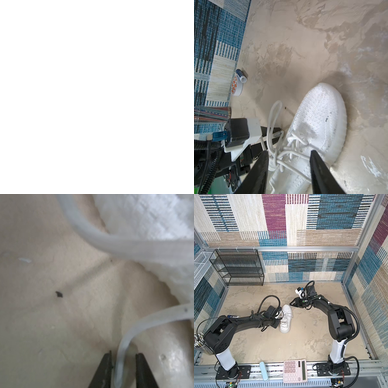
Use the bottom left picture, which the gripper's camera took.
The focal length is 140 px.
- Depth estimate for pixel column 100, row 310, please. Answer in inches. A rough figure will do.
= 4
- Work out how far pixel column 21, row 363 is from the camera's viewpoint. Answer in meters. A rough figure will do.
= 0.11
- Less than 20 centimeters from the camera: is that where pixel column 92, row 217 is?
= Yes.
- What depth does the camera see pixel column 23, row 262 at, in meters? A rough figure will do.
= 0.11
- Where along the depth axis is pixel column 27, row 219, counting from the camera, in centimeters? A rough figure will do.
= 11
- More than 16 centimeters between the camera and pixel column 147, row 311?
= No.
